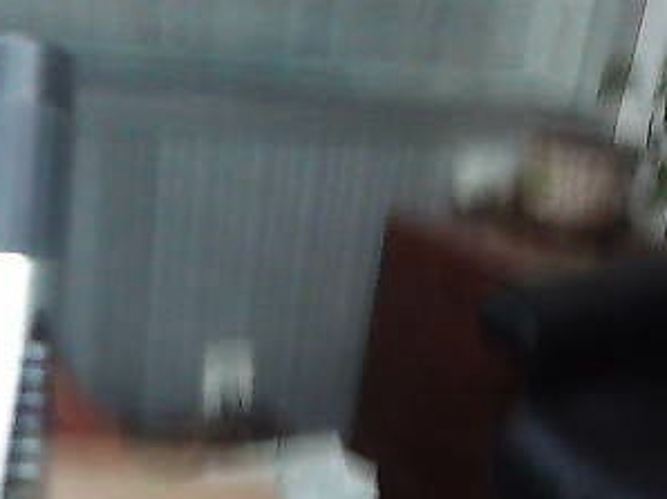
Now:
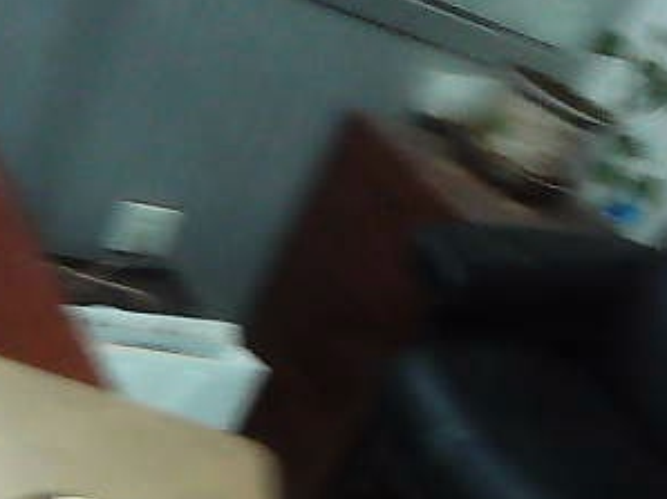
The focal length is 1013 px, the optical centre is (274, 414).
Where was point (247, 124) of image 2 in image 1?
[296, 264]
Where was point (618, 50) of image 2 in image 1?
[630, 85]
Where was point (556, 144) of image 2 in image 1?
[597, 190]
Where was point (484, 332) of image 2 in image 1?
[581, 382]
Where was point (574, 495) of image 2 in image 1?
out of view
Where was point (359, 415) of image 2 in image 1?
out of view
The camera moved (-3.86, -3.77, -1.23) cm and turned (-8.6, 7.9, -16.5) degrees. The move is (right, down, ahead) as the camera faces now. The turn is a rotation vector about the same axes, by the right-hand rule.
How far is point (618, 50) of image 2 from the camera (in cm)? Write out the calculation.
Same point in image 1: (630, 85)
Lens distortion: small
With the camera's turn undone = (630, 85) rotated by (8.6, -7.9, 16.5) degrees = (595, 27)
Shift in x = 595 − 618 = -23 px
Pixels from centre = 595 − 274 = 321 px
Depth = (focal length × move right − pixels from centre × move ahead) ÷ shift = (1013 × (-3.86) − 321 × (-1.23)) ÷ (-23) = (-3910.18 − (-394.83)) ÷ (-23) = -3515.35 ÷ (-23) = 152.8 cm
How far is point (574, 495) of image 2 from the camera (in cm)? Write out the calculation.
Same point in image 1: out of view, so can't triangulate
Estimated depth ≈ 107.0 cm
